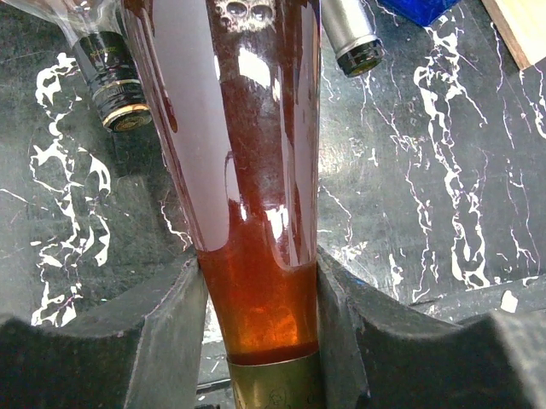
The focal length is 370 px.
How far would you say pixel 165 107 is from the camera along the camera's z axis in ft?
0.344

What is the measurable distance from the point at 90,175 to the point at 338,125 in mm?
205

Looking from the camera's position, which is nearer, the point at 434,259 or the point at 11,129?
the point at 11,129

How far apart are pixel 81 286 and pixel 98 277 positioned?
0.042 ft

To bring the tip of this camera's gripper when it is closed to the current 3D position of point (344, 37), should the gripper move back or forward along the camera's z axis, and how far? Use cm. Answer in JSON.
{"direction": "forward", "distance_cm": 8.5}

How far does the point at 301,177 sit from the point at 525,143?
37.0 cm

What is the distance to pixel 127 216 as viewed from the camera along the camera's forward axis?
270 millimetres

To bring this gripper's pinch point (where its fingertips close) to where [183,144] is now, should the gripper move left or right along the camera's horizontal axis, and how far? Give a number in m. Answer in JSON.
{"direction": "left", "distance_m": 0.020}

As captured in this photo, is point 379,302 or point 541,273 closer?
point 379,302

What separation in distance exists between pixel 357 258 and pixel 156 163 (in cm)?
18.2

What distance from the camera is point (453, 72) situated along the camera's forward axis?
1.199 feet

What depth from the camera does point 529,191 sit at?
37.5 centimetres

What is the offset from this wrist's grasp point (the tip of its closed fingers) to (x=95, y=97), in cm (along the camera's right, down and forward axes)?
(-8.9, -7.6, 4.5)

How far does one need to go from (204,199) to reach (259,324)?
0.142 ft

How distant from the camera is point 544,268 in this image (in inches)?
14.57

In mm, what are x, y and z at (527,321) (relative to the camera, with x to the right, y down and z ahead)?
(23, 11, 34)

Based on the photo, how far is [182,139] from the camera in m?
0.106

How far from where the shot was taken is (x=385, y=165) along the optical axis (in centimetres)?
33.3

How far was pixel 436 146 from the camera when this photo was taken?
350mm

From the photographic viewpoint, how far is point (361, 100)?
334mm

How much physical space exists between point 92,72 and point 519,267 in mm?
398

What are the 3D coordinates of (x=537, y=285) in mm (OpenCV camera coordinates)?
(262, 80, 367)

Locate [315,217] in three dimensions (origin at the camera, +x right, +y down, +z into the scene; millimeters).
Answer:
(14, 4, 122)

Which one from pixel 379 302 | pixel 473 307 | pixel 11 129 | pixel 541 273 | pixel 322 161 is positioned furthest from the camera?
pixel 541 273

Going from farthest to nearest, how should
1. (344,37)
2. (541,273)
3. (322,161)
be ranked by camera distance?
(541,273)
(322,161)
(344,37)

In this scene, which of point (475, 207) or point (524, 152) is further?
point (524, 152)

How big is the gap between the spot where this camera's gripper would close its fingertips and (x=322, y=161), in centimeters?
18.3
